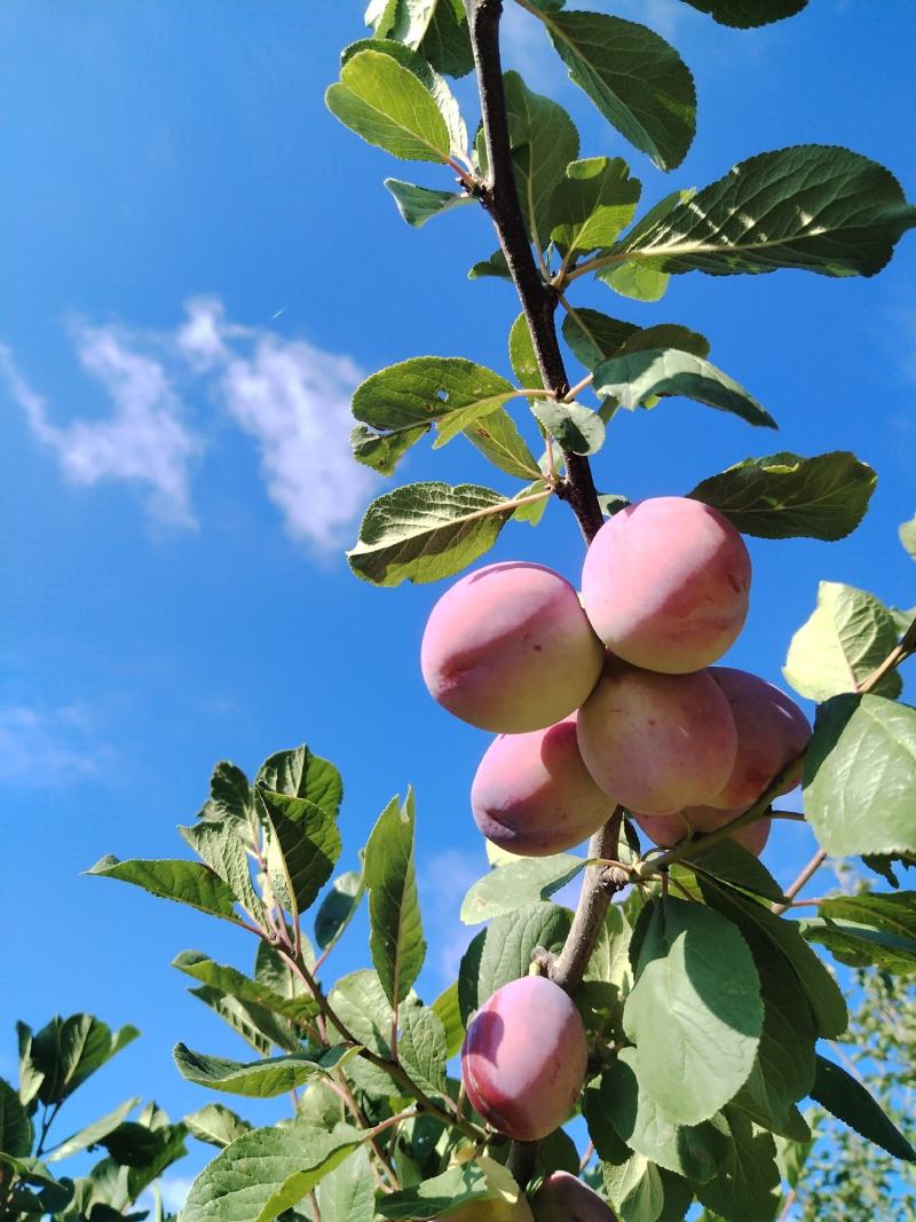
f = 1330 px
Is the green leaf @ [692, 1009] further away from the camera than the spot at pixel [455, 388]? no
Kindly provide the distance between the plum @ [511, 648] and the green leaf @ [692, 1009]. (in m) 0.100
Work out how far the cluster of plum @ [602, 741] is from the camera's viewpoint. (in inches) 13.7
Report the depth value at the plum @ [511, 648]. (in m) 0.347
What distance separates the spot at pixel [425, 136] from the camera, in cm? 38.1
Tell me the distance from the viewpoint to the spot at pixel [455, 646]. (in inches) 14.0
